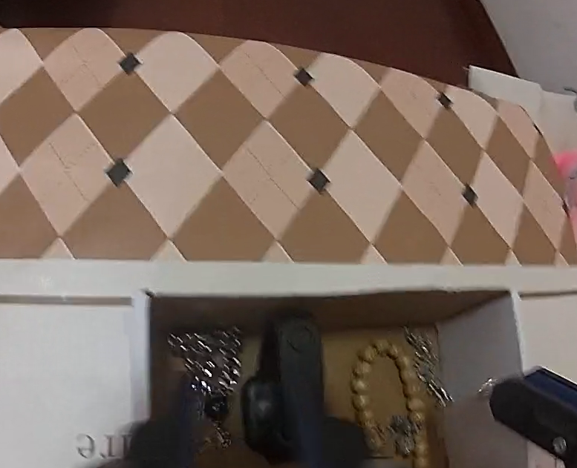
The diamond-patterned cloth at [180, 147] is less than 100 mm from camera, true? No
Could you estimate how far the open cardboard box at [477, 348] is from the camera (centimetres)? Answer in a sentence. Along the camera's viewing axis, the open cardboard box at [477, 348] is 23 cm out.
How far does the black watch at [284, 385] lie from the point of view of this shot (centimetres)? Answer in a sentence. Measured from the camera, the black watch at [284, 385] is 18 cm away.
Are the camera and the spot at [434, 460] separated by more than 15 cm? Yes
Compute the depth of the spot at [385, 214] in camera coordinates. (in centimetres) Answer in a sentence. Seen from the camera, the spot at [385, 214] lies at a depth of 29 cm.
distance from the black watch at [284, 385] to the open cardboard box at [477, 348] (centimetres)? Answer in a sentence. The 3D distance between the black watch at [284, 385] and the open cardboard box at [477, 348] comes to 12 cm.
